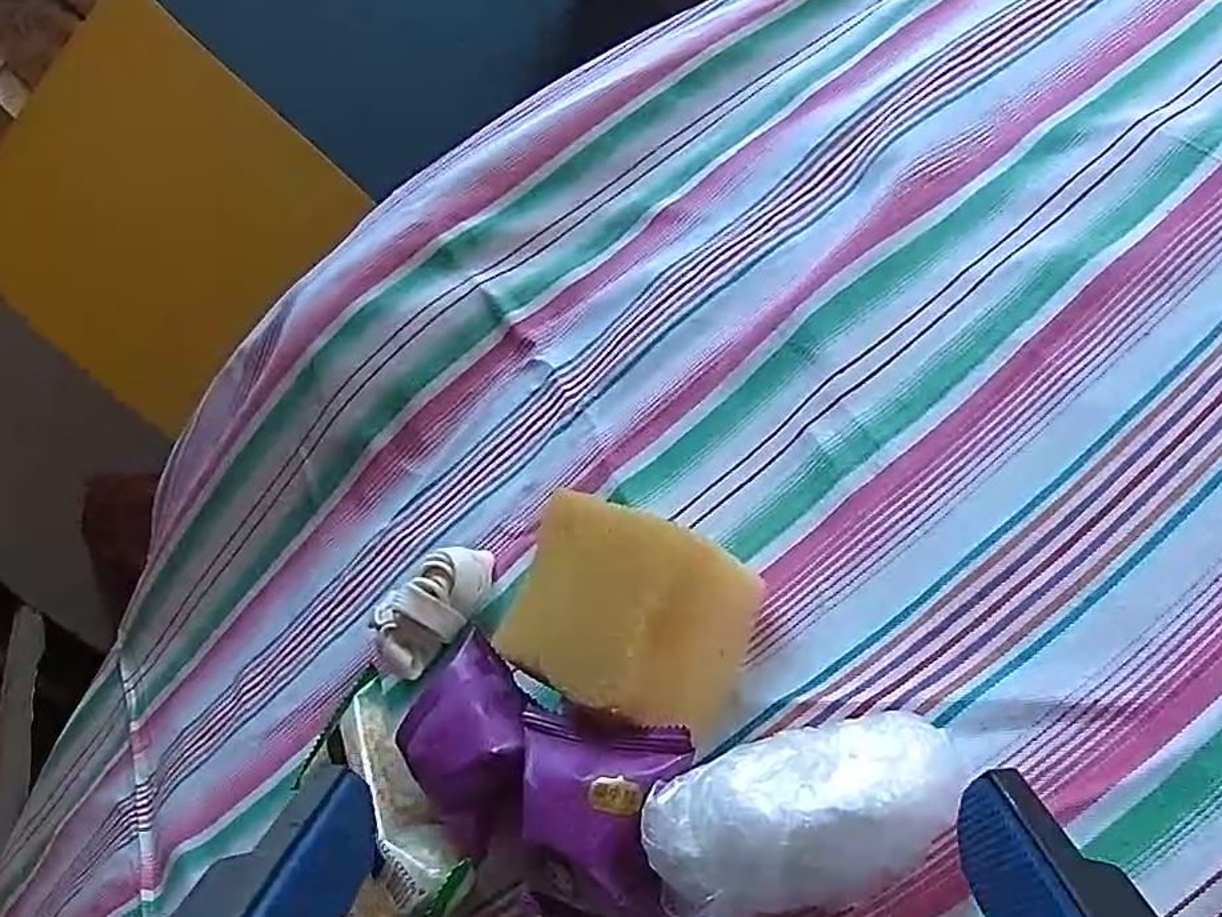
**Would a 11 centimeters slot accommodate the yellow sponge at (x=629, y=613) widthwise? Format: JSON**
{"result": true}

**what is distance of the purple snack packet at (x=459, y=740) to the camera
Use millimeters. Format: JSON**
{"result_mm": 233}

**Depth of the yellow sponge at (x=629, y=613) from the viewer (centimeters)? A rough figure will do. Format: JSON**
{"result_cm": 21}

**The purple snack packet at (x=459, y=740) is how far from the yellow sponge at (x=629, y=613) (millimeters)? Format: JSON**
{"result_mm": 69}

